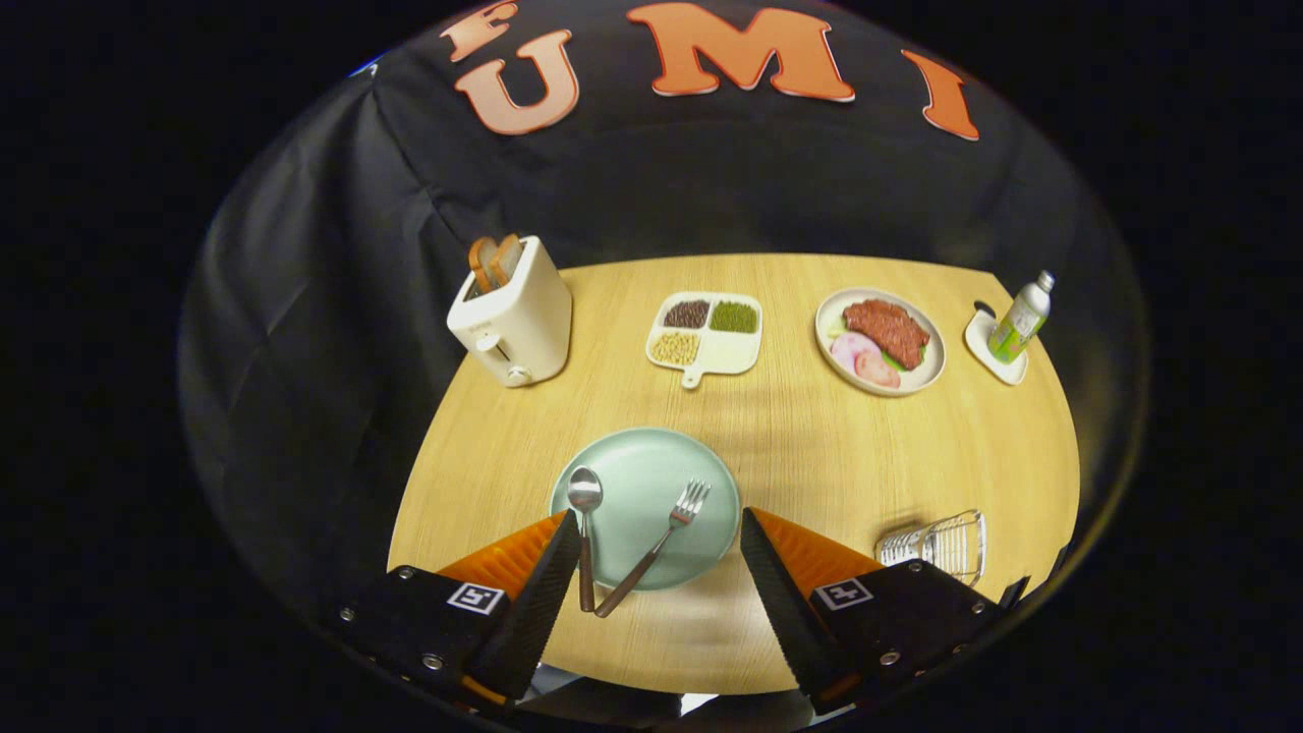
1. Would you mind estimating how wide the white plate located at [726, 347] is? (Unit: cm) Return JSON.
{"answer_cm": 15.9}
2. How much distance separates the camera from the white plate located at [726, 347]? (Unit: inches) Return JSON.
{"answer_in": 17.4}
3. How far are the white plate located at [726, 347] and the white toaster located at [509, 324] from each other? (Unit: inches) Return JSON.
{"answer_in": 11.1}
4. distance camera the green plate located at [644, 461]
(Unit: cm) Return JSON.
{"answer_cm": 36.5}
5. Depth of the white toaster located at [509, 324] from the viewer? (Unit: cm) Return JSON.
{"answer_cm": 37.4}
